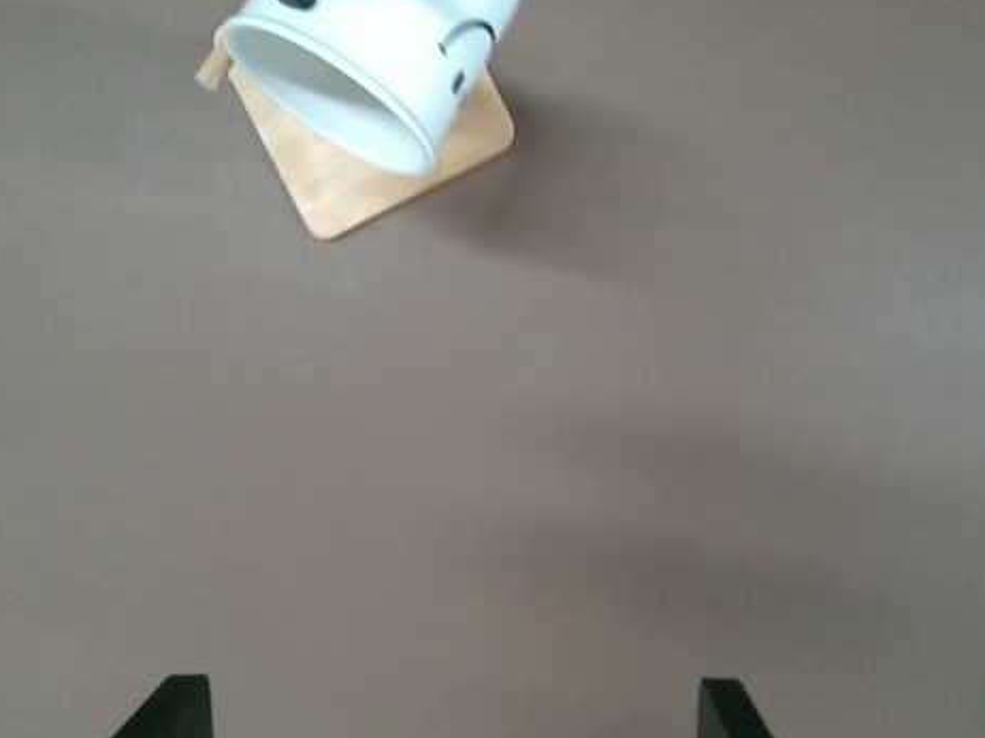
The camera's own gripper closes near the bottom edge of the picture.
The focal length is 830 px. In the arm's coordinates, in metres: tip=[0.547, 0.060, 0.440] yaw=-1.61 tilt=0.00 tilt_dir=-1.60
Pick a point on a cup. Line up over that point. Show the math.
Cup: pixel (376, 69)
Spot straight below the gripper: (492, 441)
Gap right in the image ≈ -0.033 m
Gap up in the image ≈ 0.174 m
Image right, in the arm's axes = (cos(yaw), sin(yaw)) = (cos(-1.61), sin(-1.61)) = (-0.039, -0.999)
Image up, in the arm's axes = (-sin(yaw), cos(yaw)) = (0.999, -0.039)
Move = gap right × image right + gap up × image up = -0.033 × (-0.039, -0.999) + 0.174 × (0.999, -0.039) = (0.175, 0.026) m
Goal = tip + move = (0.547, 0.060) + (0.175, 0.026) = (0.722, 0.086) m
Distance to move = √(0.175² + 0.026²) = 0.177 m
Already lined up (within 0.02 m)? 0.177 ≥ 0.02, so no
